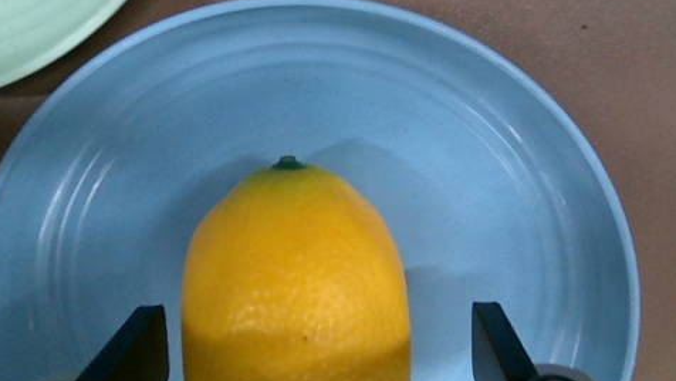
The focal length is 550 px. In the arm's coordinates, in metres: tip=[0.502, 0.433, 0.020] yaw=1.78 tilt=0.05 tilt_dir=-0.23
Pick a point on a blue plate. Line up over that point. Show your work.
Blue plate: pixel (509, 171)
Spot straight below the gripper: (319, 316)
Error right in the image ~ 0.057 m
Error up in the image ~ 0.042 m
Image right, in the arm's axes = (cos(yaw), sin(yaw)) = (cos(1.78), sin(1.78)) = (-0.208, 0.978)
Image up, in the arm's axes = (-sin(yaw), cos(yaw)) = (-0.978, -0.208)
Move = error right * image right + error up * image up = 0.057 * (-0.208, 0.978) + 0.042 * (-0.978, -0.208) = (-0.053, 0.047) m
Goal = tip + move = (0.502, 0.433) + (-0.053, 0.047) = (0.449, 0.480) m
Distance to move = sqrt((-0.053)**2 + 0.047**2) = 0.071 m
Lined up already (within 0.02 m)? 0.071 >= 0.02, so no
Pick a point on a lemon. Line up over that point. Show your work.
Lemon: pixel (294, 313)
Spot straight below the gripper: (319, 316)
Error right in the image ~ -0.001 m
Error up in the image ~ 0.023 m
Image right, in the arm's axes = (cos(yaw), sin(yaw)) = (cos(1.78), sin(1.78)) = (-0.208, 0.978)
Image up, in the arm's axes = (-sin(yaw), cos(yaw)) = (-0.978, -0.208)
Move = error right * image right + error up * image up = -0.001 * (-0.208, 0.978) + 0.023 * (-0.978, -0.208) = (-0.022, -0.006) m
Goal = tip + move = (0.502, 0.433) + (-0.022, -0.006) = (0.480, 0.427) m
Distance to move = sqrt((-0.022)**2 + (-0.006)**2) = 0.023 m
Lined up already (within 0.02 m)? 0.023 >= 0.02, so no
